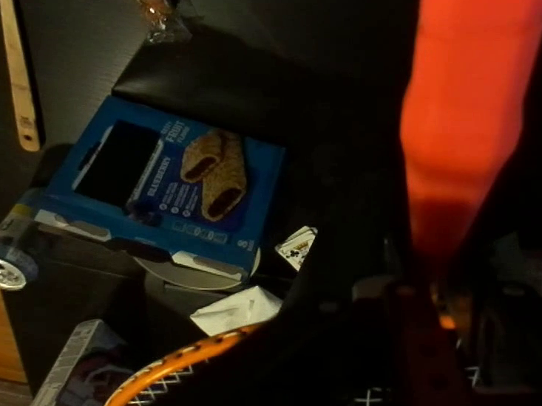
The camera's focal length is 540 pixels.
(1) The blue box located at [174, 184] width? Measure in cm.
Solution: My estimate is 20.7 cm.
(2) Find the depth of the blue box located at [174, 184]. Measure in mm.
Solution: Depth: 558 mm.
